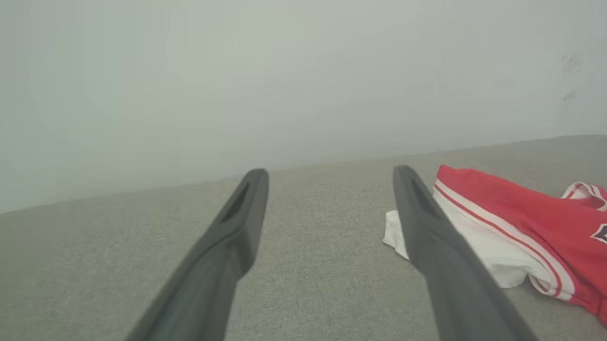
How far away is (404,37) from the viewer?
0.57 m

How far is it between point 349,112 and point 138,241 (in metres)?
0.42

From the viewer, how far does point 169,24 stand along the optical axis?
0.51m

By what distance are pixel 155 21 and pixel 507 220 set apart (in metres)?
0.56

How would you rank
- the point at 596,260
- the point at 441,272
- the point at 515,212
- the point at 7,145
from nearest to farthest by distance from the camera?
1. the point at 441,272
2. the point at 596,260
3. the point at 515,212
4. the point at 7,145

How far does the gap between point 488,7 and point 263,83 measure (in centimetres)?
46.4

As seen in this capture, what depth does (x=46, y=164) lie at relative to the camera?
0.59 m

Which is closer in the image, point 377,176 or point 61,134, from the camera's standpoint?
point 377,176

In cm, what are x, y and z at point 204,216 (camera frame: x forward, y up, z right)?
(37.1, -5.1, -10.9)

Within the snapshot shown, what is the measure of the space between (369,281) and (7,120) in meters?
0.62

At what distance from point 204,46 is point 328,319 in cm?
46.7

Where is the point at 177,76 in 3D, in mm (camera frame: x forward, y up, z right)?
(548, 158, -209)

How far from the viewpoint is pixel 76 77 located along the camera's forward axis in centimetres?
52.9

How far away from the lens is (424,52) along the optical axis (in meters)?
0.58

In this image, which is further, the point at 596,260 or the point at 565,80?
the point at 565,80

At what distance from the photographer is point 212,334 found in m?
0.07

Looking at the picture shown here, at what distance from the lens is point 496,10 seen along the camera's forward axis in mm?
565

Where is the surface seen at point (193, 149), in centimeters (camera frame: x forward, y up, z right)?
(60.9, 4.0, -20.0)

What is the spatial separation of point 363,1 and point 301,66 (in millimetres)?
157

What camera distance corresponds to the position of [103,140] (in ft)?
1.90

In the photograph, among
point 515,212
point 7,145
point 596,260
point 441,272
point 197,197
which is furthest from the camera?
point 7,145

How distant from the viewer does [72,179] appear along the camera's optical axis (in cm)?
60.4

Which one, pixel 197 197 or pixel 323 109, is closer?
pixel 197 197
